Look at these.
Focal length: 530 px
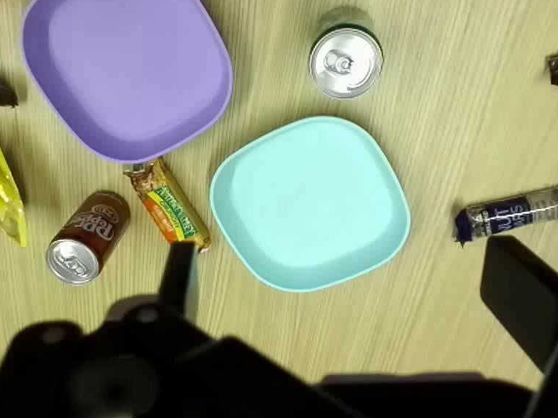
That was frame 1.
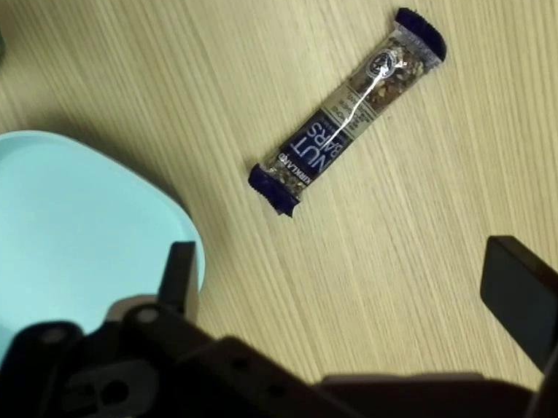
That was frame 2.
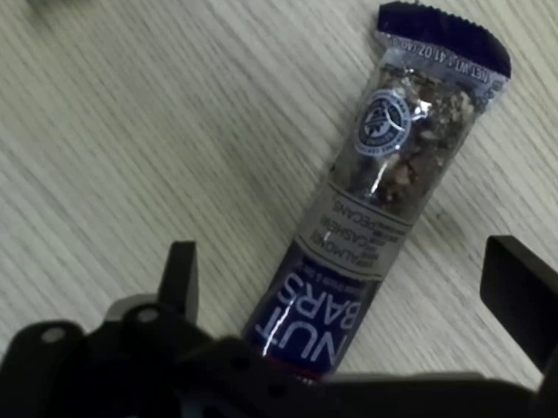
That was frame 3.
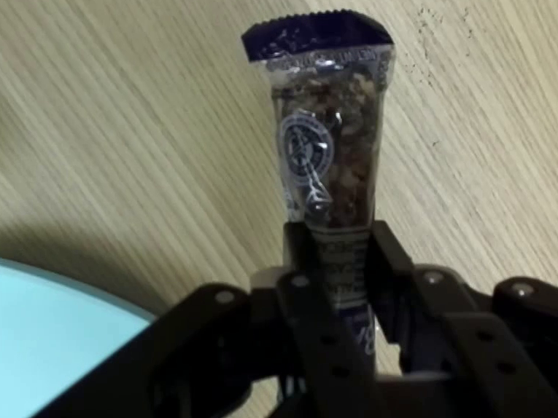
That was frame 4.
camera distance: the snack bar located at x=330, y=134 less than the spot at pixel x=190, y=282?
Yep.

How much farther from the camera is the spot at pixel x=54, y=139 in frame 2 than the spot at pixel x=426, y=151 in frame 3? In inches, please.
6.6 in.

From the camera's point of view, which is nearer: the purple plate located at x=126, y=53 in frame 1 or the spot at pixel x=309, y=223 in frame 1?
The purple plate located at x=126, y=53 in frame 1.

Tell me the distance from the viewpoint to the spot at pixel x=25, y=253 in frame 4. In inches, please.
10.9 in.

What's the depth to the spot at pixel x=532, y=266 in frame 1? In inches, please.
5.5 in.

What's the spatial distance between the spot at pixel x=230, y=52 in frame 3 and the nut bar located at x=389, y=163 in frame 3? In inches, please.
2.6 in.

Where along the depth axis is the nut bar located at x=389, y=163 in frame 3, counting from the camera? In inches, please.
6.6 in.

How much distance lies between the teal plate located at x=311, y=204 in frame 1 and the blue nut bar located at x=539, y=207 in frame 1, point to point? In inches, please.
8.8 in.

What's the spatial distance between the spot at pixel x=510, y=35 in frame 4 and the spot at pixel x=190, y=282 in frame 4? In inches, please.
7.7 in.

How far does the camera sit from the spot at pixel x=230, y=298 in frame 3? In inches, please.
7.7 in.

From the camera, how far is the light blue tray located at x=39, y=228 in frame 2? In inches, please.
15.0 in.

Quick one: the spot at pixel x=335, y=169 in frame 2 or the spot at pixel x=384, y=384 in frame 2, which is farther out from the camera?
The spot at pixel x=335, y=169 in frame 2.

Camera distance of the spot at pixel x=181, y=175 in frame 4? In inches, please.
10.4 in.

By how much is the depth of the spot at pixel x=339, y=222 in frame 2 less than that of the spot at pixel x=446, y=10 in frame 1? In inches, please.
2.9 in.

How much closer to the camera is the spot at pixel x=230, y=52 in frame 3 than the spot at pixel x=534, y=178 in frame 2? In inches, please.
9.1 in.

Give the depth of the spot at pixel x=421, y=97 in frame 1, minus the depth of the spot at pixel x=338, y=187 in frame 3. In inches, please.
13.6 in.

